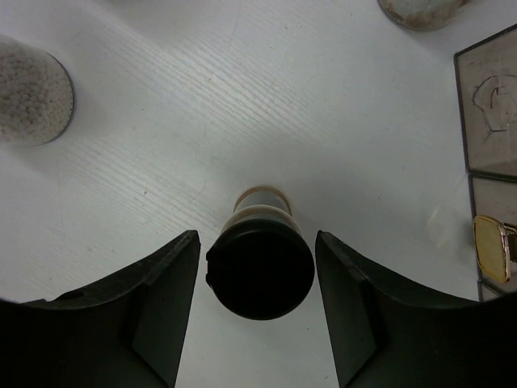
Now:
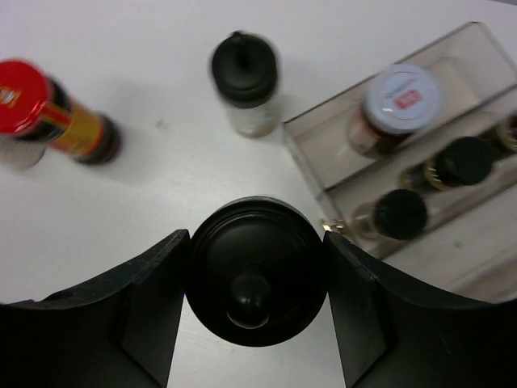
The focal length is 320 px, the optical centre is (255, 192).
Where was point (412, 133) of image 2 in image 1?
out of view
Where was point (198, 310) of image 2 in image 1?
moved
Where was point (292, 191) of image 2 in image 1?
[433, 145]
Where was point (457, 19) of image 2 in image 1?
out of view
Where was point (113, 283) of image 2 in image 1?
on the gripper
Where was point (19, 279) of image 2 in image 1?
out of view
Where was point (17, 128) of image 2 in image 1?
out of view
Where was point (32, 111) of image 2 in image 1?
out of view
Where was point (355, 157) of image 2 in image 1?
out of view
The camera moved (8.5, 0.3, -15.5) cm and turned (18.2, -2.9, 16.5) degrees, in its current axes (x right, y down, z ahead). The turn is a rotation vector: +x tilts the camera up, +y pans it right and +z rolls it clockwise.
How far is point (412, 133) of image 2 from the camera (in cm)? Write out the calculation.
Match in image 1: out of view, so can't triangulate
Estimated depth ≈ 28.9 cm
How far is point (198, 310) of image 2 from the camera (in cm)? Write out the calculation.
Match in image 1: it moved, so can't triangulate
Estimated depth ≈ 13.1 cm
